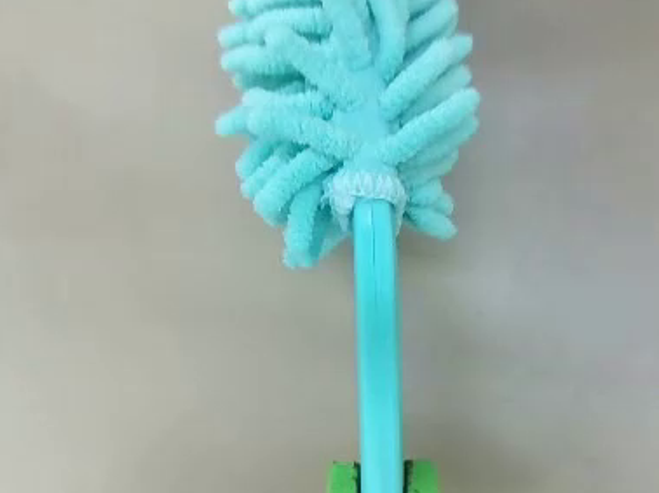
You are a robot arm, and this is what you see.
The distance between the camera and the duster handle seen at (382, 354) comes out to 5.2 in.
The estimated depth of pixel (513, 364) from the camera is 11.2 in.
The z-distance from the camera to pixel (267, 410) is 12.0 in.
Between pixel (44, 260) and pixel (570, 483), the lens is nearest to pixel (570, 483).
